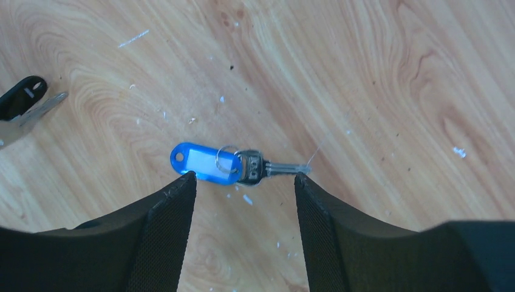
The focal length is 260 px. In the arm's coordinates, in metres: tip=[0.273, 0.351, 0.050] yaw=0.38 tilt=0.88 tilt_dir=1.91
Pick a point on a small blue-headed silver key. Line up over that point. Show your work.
Small blue-headed silver key: pixel (217, 166)
Going straight down, the gripper lands at: (244, 174)
Offset right in the image ≈ -0.017 m
Offset up in the image ≈ 0.005 m
Image right, in the arm's axes = (cos(yaw), sin(yaw)) = (cos(0.38), sin(0.38)) = (0.929, 0.371)
Image up, in the arm's axes = (-sin(yaw), cos(yaw)) = (-0.371, 0.929)
Move = offset right * image right + offset up * image up = -0.017 * (0.929, 0.371) + 0.005 * (-0.371, 0.929) = (-0.018, -0.002) m
New position = tip + move = (0.273, 0.351) + (-0.018, -0.002) = (0.255, 0.349) m
Length of the move = sqrt((-0.018)^2 + (-0.002)^2) = 0.018 m
Lined up already (within 0.02 m)? 0.018 < 0.02, so yes
